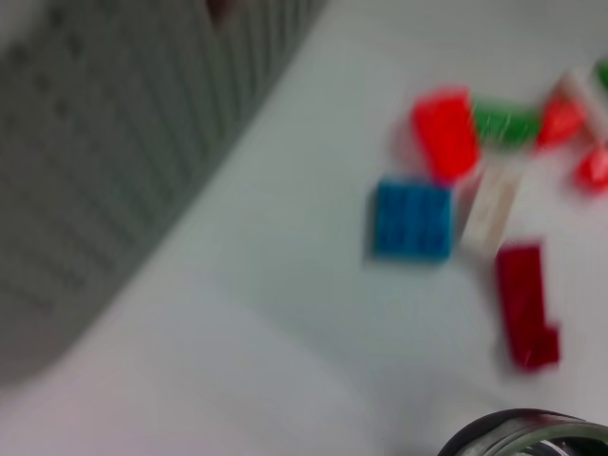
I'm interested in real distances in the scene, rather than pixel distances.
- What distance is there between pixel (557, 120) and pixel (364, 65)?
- Around 3.4in.
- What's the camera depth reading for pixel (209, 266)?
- Around 9.6in.
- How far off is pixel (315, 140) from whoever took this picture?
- Around 10.2in.
